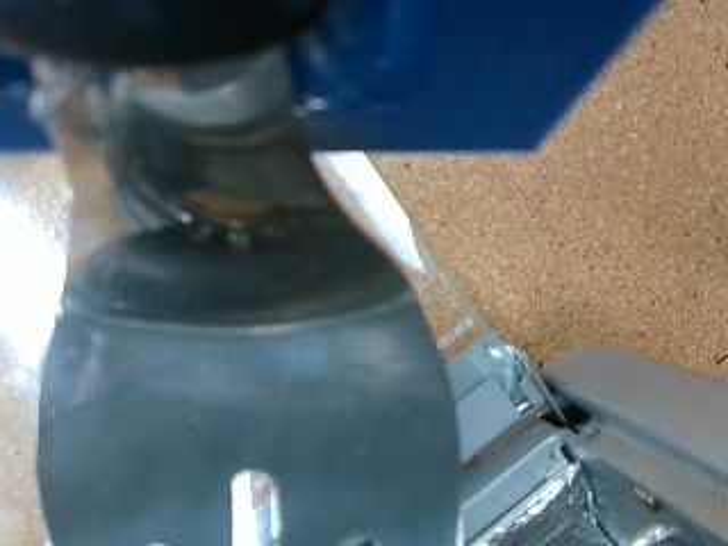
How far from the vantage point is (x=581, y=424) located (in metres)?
0.176

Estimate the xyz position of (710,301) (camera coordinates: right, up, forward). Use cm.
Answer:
(13.6, -1.3, 28.3)

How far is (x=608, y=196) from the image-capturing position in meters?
0.273

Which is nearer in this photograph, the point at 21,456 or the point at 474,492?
the point at 474,492

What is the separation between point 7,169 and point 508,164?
0.571 ft

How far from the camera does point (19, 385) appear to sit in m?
0.229

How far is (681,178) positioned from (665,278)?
4.0cm

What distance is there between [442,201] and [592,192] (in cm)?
6.1

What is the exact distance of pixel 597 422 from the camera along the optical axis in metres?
0.168

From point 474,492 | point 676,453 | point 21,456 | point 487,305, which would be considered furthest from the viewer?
point 487,305

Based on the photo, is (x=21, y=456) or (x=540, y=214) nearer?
(x=21, y=456)

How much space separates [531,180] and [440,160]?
0.037 metres

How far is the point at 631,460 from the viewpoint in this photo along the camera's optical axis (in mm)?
149

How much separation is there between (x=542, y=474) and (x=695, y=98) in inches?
7.03

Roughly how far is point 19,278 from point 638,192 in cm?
22.7

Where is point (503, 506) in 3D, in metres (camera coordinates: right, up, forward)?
(0.032, -0.059, 0.174)

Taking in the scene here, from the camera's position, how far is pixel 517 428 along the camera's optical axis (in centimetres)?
18.8

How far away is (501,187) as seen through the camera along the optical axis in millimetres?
264

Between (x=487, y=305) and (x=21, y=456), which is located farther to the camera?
(x=487, y=305)

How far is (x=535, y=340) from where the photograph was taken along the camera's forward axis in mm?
269

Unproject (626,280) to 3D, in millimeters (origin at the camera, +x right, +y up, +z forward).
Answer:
(99, -4, 275)

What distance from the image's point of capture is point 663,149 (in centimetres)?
27.6

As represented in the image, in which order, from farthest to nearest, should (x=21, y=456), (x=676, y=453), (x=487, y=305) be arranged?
(x=487, y=305) > (x=21, y=456) > (x=676, y=453)
